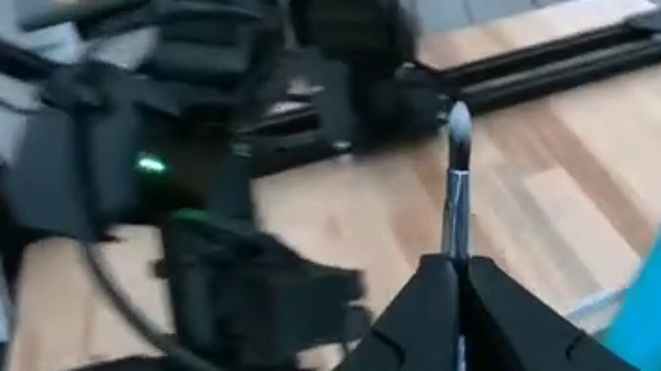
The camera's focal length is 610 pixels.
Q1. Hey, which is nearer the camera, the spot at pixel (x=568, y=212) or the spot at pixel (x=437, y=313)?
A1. the spot at pixel (x=437, y=313)

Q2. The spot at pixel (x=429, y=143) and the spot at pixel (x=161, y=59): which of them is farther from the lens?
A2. the spot at pixel (x=429, y=143)

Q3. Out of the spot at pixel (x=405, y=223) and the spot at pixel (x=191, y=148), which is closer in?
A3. the spot at pixel (x=191, y=148)

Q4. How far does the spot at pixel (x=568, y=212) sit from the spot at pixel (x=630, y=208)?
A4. about 54 millimetres

